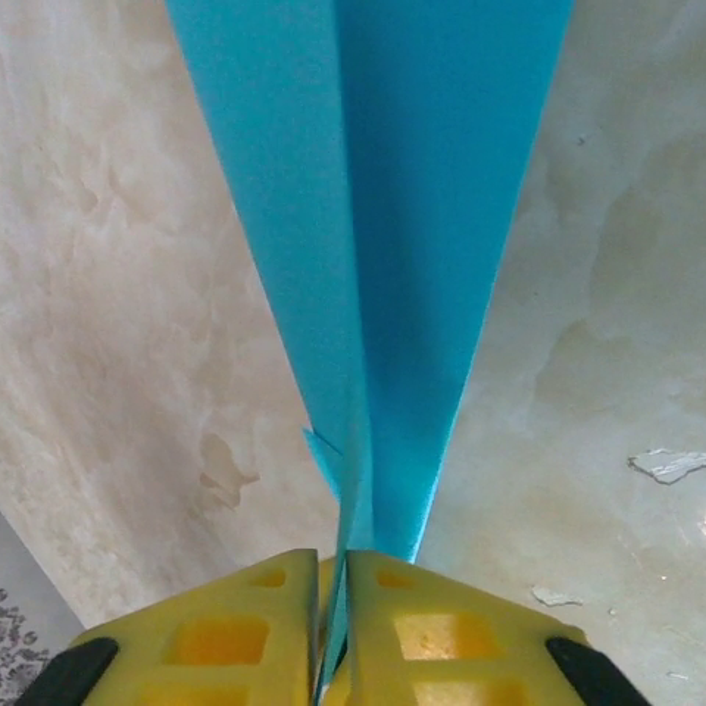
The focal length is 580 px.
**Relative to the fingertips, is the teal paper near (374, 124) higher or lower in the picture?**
Higher.

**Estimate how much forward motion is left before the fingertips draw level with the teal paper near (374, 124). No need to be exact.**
2 in.

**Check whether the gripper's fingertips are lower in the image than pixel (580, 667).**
No.

